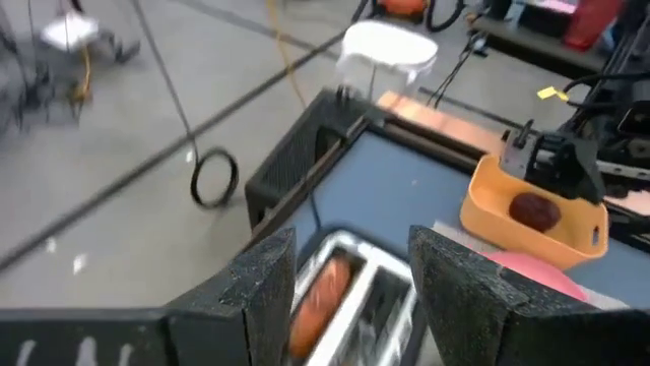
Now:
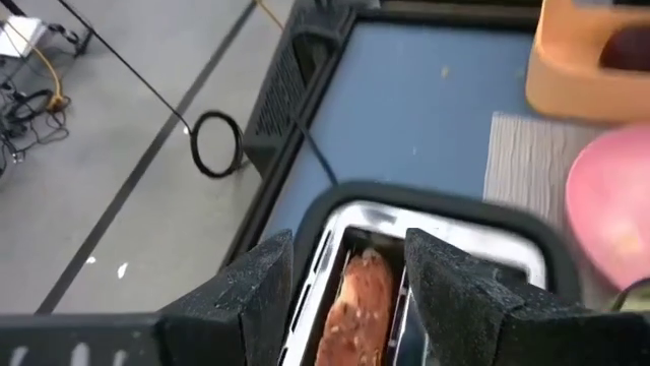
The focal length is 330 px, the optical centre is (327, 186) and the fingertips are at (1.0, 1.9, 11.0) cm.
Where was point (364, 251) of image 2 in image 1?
[341, 260]
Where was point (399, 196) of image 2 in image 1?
[372, 236]
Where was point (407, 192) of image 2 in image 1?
[377, 236]
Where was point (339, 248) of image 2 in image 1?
[330, 254]
